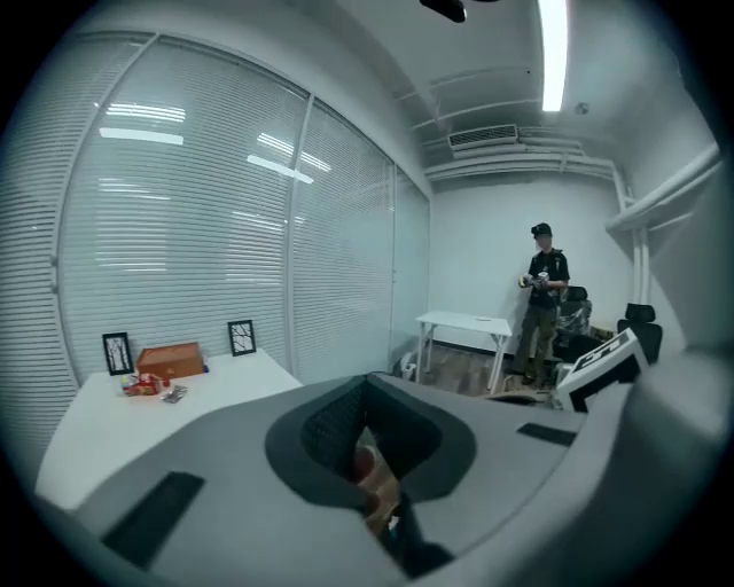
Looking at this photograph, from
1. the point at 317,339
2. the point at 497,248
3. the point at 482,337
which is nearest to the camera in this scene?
the point at 317,339

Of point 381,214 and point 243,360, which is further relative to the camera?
point 381,214

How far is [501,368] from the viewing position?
1814 mm

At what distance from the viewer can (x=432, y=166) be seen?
7.118ft

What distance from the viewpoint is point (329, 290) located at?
1100 mm

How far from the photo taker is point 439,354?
2382 mm

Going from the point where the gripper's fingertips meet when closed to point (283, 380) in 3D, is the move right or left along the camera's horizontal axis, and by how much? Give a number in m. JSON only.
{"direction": "left", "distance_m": 0.297}

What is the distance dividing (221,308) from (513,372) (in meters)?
2.819

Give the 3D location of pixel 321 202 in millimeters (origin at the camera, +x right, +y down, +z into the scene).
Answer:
(-284, -552, 991)

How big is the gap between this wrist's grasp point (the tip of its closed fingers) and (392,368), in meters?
1.894

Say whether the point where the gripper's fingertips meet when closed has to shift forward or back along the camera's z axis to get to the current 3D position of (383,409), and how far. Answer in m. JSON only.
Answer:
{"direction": "back", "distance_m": 0.026}

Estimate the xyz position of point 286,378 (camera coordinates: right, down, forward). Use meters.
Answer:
(-0.285, 0.309, 0.538)

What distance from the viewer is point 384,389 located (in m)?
0.088

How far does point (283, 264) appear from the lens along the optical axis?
84.6cm

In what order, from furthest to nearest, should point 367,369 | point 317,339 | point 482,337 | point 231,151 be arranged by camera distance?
point 482,337 > point 367,369 > point 317,339 > point 231,151

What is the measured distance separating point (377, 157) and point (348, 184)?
1.969 feet

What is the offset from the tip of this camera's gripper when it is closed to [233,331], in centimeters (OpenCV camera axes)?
(-59.7, 12.7, 53.1)

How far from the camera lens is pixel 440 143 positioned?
2062 mm

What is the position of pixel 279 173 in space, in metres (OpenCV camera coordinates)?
(-0.466, -0.622, 0.756)

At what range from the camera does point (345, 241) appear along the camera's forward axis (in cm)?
117.8

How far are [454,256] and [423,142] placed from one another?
73.30 inches

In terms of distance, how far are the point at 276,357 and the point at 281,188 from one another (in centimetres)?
89.7

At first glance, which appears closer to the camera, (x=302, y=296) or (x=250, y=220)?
(x=250, y=220)

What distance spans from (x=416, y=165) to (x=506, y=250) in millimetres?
1727

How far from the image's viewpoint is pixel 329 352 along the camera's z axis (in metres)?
1.123

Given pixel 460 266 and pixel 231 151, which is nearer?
pixel 231 151

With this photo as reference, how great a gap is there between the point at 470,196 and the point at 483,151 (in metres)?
0.715
